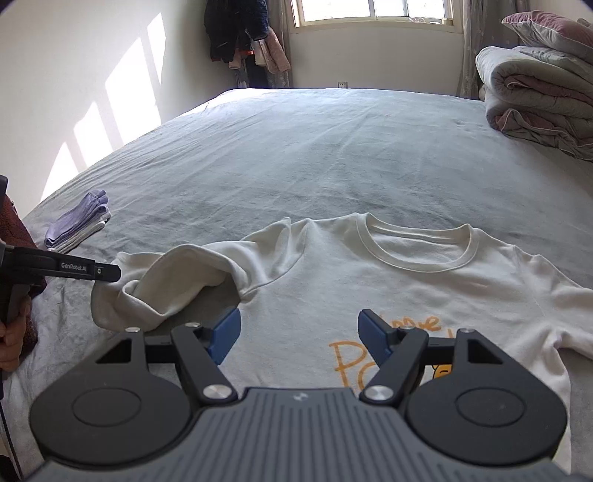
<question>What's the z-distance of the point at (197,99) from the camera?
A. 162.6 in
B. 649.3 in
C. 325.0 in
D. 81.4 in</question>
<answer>D</answer>
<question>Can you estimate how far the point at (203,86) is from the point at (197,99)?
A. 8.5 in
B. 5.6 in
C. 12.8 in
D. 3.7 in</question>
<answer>B</answer>
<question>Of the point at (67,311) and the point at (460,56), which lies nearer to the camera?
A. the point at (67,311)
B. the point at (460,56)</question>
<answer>A</answer>
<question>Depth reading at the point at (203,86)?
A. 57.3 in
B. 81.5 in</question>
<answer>B</answer>
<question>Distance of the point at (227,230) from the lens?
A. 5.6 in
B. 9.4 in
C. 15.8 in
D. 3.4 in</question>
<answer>C</answer>
